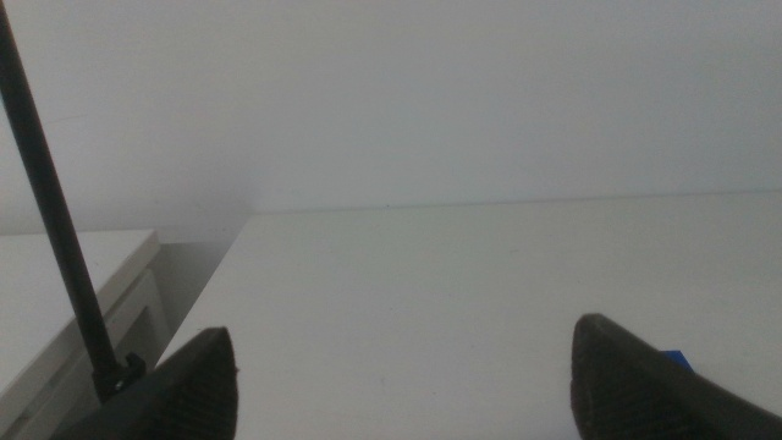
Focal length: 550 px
Identify whether the thin black rod located at (50,209) is left or right of the gripper in the image. Answer n/a if you can't see it. Left
